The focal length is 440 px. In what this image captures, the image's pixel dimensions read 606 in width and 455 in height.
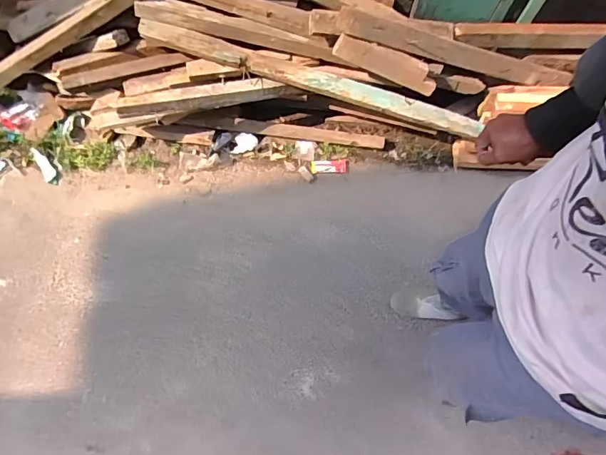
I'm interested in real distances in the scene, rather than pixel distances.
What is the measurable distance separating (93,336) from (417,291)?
1035mm

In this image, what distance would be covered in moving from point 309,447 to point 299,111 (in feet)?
3.526

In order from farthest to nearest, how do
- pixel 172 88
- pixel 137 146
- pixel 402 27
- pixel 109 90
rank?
1. pixel 137 146
2. pixel 109 90
3. pixel 172 88
4. pixel 402 27

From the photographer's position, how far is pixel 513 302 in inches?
22.74

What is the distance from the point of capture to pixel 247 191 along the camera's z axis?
1495 millimetres

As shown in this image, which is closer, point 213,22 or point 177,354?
point 213,22

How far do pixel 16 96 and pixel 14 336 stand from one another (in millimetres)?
821

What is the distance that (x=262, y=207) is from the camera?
1491 millimetres

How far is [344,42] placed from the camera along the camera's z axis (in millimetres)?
1146

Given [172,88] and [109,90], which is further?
[109,90]

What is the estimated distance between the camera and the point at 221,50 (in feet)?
4.064

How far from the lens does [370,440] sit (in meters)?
1.336

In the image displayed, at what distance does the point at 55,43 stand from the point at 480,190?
140.3cm

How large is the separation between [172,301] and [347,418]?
2.158 feet

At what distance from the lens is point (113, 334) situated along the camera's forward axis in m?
1.398

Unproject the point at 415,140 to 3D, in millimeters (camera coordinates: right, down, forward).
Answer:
(384, -299, 1509)

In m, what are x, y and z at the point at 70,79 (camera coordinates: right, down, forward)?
(-0.714, -0.454, 1.353)

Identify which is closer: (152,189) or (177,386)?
(177,386)

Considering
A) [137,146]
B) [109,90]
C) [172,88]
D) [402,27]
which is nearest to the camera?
[402,27]

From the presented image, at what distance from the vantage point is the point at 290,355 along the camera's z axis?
137.8 centimetres

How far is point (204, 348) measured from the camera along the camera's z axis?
54.51 inches

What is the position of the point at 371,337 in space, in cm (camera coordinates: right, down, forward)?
(21.5, 34.4, 137.9)

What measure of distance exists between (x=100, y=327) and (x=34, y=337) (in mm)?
202
